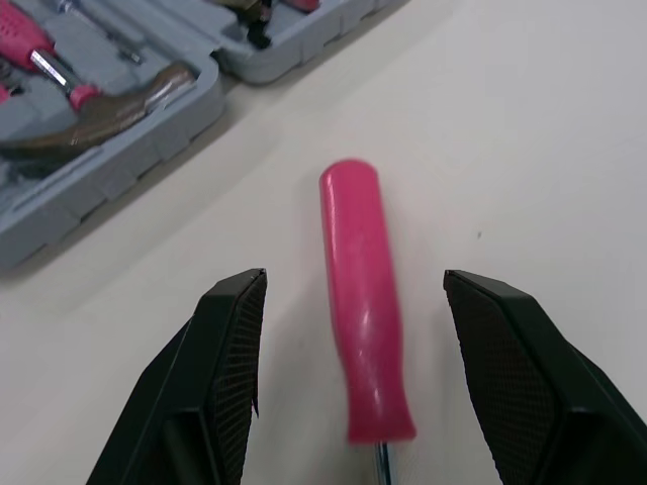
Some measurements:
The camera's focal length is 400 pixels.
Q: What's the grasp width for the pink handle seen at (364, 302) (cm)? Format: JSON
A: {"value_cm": 2.1}
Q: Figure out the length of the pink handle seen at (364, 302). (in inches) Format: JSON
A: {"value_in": 3.4}
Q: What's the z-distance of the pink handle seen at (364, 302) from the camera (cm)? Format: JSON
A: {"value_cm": 11.5}
